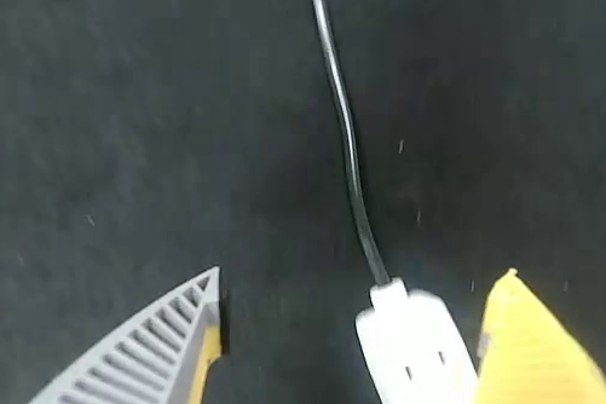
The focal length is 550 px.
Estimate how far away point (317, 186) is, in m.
0.19
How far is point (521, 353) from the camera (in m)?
0.10
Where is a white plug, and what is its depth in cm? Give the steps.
Pixel: (417, 358)
Opposite edges: (376, 388), (467, 351)
Size in pixels = √((467 − 376)² + (388 − 351)²) = 98 px
Actual size ≈ 3.2 cm
Distance = focal length × actual size / size in pixels = 550 × 3.2 / 98 = 18.0 cm
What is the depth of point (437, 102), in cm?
19.2
